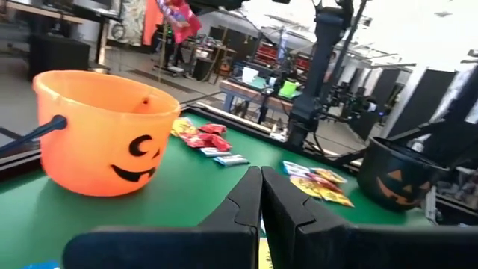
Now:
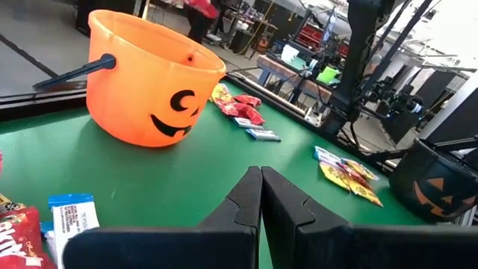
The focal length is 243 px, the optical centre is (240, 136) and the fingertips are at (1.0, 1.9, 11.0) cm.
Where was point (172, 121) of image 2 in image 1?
[134, 167]
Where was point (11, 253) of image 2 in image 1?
out of view
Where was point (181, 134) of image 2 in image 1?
[147, 177]
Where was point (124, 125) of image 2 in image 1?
[85, 180]
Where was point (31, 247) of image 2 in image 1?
out of view
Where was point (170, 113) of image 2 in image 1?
[131, 159]
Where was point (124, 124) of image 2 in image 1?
[85, 179]
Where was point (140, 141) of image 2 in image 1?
[106, 192]
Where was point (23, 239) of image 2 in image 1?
out of view
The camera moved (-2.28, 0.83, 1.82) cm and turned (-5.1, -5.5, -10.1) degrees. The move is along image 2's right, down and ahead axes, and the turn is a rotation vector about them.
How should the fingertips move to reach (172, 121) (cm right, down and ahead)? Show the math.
In image 1: (134, 167)
Lens distortion: small
Without the rotation = (134, 167) rotated by (5.1, 5.5, 10.1) degrees = (159, 128)
Parallax in x = 159 - 172 = -13 px
Pixels from centre = 159 - 240 = -81 px
Depth = (focal length × move right - pixels from centre × move ahead) / parallax = (243 × (-2.28) - (-81) × 1.82) / (-13) = (-554.04 - (-147.42)) / (-13) = -406.62 / (-13) = 31.3 cm
Right of the camera = (x - centre x) × depth / focal length = (172 - 240) × 31.3 / 243 = -8.8 cm
Down from the camera = (y - centre y) × depth / focal length = (121 - 136) × 31.3 / 243 = -1.9 cm
Offset = (right, down, depth) - fingertips = (-8.8, -1.9, 31.3) - (1.0, 1.9, 11.0) = (-9.8, -3.8, 20.3) cm
Would closing now pinch that exact spot? no
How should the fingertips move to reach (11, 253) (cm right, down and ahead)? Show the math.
In image 1: out of view, so can't triangulate
Depth by eye ≈ 16.1 cm
Right of the camera = (x - centre x) × depth / focal length = (11 - 240) × 16.1 / 243 = -15.2 cm
Down from the camera = (y - centre y) × depth / focal length = (253 - 136) × 16.1 / 243 = 7.8 cm
Offset = (right, down, depth) - fingertips = (-15.2, 7.8, 16.1) - (1.0, 1.9, 11.0) = (-16.2, 5.9, 5.1) cm
Would closing now pinch that exact spot? no
